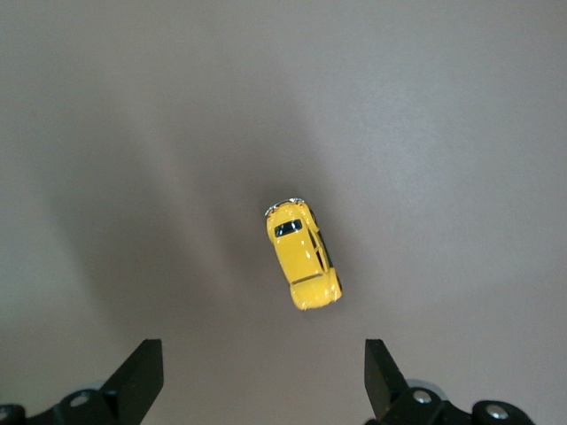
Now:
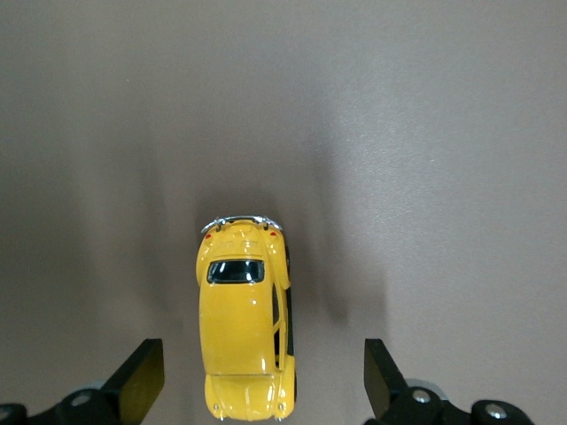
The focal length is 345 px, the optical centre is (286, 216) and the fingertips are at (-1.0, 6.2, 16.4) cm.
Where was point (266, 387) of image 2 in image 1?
[322, 283]
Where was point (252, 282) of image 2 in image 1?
[297, 230]
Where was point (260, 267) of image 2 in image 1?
[299, 222]
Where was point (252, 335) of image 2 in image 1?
[305, 257]
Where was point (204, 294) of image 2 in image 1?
[276, 246]
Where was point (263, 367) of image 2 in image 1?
[316, 271]
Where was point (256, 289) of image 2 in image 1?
[300, 233]
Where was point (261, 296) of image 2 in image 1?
[304, 236]
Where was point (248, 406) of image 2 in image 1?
[317, 298]
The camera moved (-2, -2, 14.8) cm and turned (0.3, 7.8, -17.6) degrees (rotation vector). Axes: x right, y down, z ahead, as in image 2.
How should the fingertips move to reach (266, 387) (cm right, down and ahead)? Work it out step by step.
In image 1: (322, 283)
Lens distortion: small
With the camera's turn undone = (322, 283) rotated by (-0.3, -7.8, 17.6) degrees = (253, 285)
Parallax in y = 285 - 387 = -102 px
Pixels from centre = 285 - 216 = 69 px
Depth = (focal length · move down - pixels from centre · move ahead) / parallax = (345 · (-2) - 69 · 14.8) / (-102) = (-690 - 1021.2) / (-102) = -1711.2 / (-102) = 16.8 cm
Right of the camera = (x - centre x) · depth / focal length = (266 - 286) · 16.8 / 345 = -1.0 cm
Down from the camera = (y - centre y) · depth / focal length = (387 - 216) · 16.8 / 345 = 8.3 cm
From the fingertips = (right, down, depth) - fingertips = (-1.0, 8.3, 16.8) - (-1.0, 6.2, 16.4) = (0.0, 2.1, 0.4) cm
Between the fingers? no
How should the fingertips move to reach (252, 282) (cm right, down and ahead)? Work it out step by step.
In image 1: (297, 230)
Lens distortion: small
With the camera's turn undone = (297, 230) rotated by (-0.3, -7.8, 17.6) degrees = (246, 227)
Parallax in y = 227 - 282 = -55 px
Pixels from centre = 227 - 216 = 11 px
Depth = (focal length · move down - pixels from centre · move ahead) / parallax = (345 · (-2) - 11 · 14.8) / (-55) = (-690 - 162.8) / (-55) = -852.8 / (-55) = 15.5 cm
Right of the camera = (x - centre x) · depth / focal length = (252 - 286) · 15.5 / 345 = -1.5 cm
Down from the camera = (y - centre y) · depth / focal length = (282 - 216) · 15.5 / 345 = 3.0 cm
From the fingertips = (right, down, depth) - fingertips = (-1.5, 3.0, 15.5) - (-1.0, 6.2, 16.4) = (-0.5, -3.2, -0.9) cm
Between the fingers? no
